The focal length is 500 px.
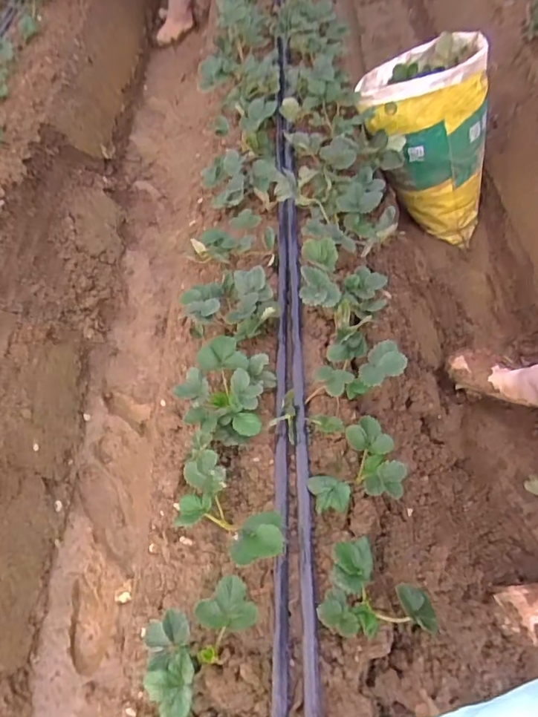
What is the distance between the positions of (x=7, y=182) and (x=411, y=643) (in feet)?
4.667

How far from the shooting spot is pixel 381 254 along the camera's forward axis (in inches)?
49.79

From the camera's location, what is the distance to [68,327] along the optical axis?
1.351 m

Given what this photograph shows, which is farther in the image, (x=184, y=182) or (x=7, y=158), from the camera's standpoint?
(x=184, y=182)

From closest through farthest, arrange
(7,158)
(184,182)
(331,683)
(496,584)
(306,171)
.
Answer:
(331,683) → (496,584) → (306,171) → (7,158) → (184,182)

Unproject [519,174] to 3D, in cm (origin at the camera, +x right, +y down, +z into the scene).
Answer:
(72.8, -53.4, 145.6)

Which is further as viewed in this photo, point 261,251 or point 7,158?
point 7,158

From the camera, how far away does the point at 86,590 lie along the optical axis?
109.3 centimetres

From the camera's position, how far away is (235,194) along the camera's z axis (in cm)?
115.6

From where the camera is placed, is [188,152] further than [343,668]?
Yes

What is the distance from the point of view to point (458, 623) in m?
0.840

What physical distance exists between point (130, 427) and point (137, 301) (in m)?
0.407

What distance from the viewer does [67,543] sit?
44.93 inches

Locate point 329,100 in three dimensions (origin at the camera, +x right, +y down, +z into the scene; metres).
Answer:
(0.159, -0.680, 1.321)

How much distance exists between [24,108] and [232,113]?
662 mm

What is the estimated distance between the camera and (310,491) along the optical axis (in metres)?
0.793

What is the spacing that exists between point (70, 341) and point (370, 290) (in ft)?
2.678

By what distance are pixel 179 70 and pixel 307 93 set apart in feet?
4.699

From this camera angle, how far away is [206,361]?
2.919 ft

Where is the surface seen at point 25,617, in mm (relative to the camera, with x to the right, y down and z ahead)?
(-492, 526, 1015)

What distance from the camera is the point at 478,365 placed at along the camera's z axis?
3.902 ft

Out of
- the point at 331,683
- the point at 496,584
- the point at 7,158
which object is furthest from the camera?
the point at 7,158

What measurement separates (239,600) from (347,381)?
0.380 metres
